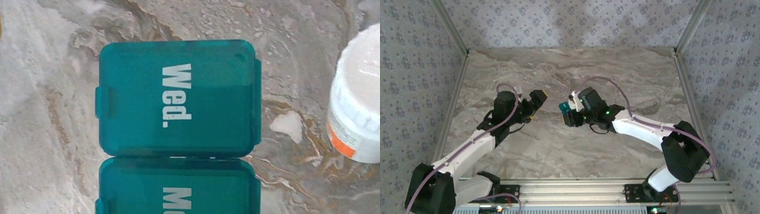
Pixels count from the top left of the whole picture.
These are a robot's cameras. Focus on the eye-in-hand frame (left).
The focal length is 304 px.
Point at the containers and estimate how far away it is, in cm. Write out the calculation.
Position in the image: (179, 100)
Edges: (96, 99), (260, 99)
Size in pixels = 260 − 96 = 164 px
True size ≈ 4.0 cm
Depth = focal length × true size ÷ size in pixels = 304 × 4.0 ÷ 164 = 7.4 cm
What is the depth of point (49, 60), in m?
0.308
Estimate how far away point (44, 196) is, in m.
0.267
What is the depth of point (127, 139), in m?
0.075
